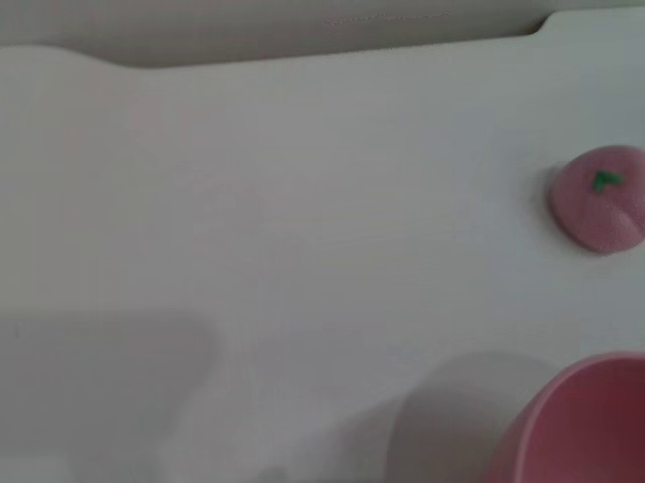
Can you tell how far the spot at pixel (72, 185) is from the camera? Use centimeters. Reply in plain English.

Looking through the camera, the spot at pixel (72, 185) is about 28.6 centimeters away.

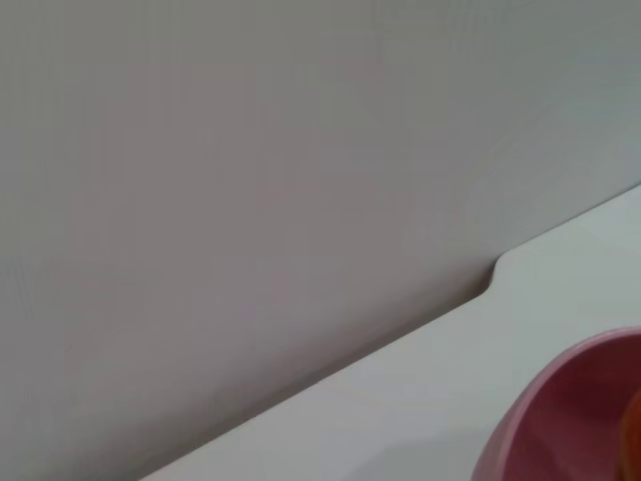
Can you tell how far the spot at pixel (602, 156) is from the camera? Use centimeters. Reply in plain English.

Looking through the camera, the spot at pixel (602, 156) is about 52.0 centimeters away.

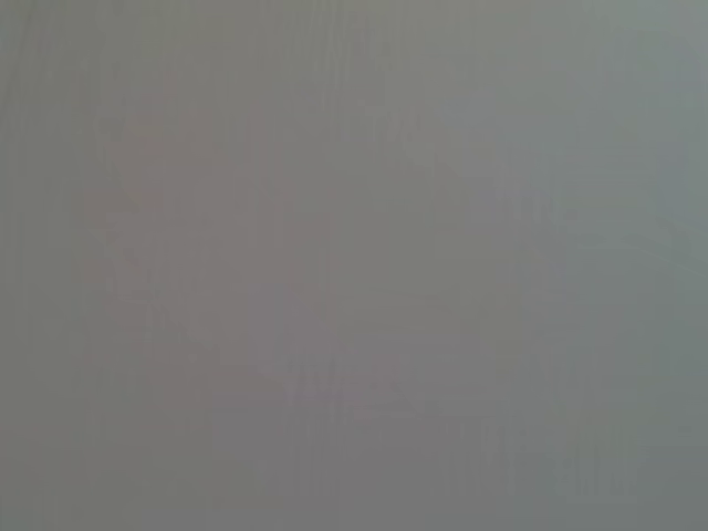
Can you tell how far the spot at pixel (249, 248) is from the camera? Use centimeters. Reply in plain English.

Looking through the camera, the spot at pixel (249, 248) is about 39.7 centimeters away.

